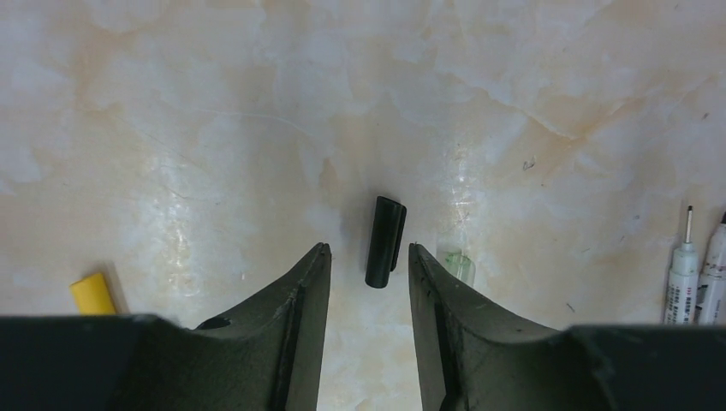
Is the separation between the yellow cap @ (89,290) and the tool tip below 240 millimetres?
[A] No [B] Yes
B
